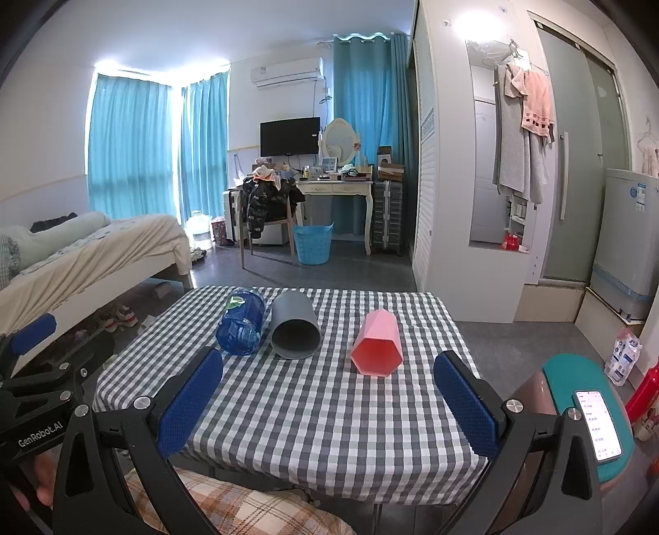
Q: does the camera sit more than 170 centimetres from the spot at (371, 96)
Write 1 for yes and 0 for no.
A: 1
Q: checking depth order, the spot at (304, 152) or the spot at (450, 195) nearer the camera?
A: spot at (450, 195)
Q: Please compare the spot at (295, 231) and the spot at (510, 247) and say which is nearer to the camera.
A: spot at (510, 247)
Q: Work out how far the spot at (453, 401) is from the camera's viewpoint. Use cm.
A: 8.2
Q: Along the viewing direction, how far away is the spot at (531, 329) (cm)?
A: 115.8
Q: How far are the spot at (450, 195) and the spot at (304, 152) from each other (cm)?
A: 197.8
